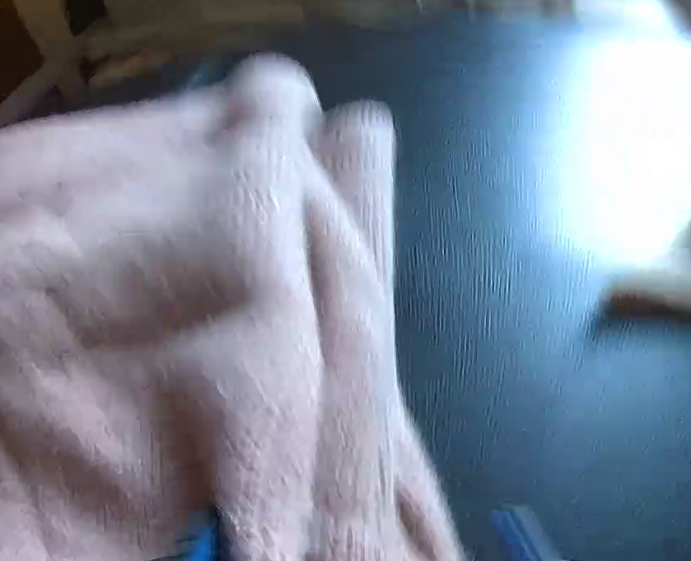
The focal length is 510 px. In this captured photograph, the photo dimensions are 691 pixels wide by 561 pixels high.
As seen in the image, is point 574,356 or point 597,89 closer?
point 574,356

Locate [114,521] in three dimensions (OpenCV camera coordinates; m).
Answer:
(-0.071, 0.069, 0.129)

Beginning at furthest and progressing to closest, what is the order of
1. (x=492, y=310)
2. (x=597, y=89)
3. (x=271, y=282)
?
(x=597, y=89), (x=492, y=310), (x=271, y=282)

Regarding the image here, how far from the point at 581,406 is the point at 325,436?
9.1cm

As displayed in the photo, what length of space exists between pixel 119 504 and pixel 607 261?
0.678ft

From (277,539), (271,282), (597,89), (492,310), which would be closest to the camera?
(277,539)

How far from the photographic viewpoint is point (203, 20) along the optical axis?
31.48 inches

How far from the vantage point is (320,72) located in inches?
15.29

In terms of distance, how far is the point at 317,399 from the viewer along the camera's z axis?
5.17 inches

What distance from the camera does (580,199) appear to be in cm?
23.0

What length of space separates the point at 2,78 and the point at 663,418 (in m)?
1.728

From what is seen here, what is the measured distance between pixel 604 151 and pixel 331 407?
221 millimetres

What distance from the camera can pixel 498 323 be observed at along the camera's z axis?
0.618 ft

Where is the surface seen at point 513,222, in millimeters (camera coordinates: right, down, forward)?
(77, -29, 227)

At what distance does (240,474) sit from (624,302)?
0.158 meters

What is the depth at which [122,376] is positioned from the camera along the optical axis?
0.149m

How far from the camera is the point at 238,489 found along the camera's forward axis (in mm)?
110

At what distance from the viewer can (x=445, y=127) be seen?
296 mm

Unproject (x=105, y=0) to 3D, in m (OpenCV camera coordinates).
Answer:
(-0.578, -0.718, 1.022)

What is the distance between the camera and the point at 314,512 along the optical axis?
11.5 cm

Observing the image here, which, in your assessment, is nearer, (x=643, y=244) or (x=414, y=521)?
(x=414, y=521)

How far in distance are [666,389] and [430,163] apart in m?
0.170

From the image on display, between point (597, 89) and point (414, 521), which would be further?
point (597, 89)
